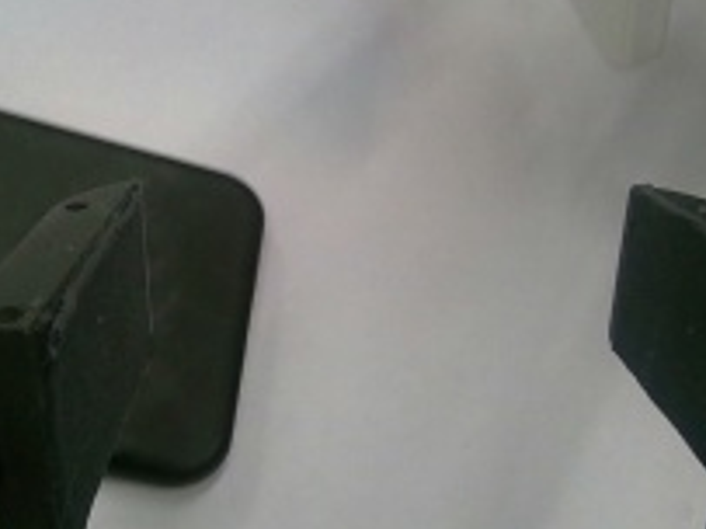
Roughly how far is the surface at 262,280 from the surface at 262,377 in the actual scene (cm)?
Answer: around 2.6cm
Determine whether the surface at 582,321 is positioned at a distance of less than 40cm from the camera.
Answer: yes
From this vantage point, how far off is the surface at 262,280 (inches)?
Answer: around 7.6in
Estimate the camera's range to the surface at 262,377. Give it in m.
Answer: around 0.182m
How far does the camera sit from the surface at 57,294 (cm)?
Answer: around 7.4cm
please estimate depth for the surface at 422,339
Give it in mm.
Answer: around 204mm
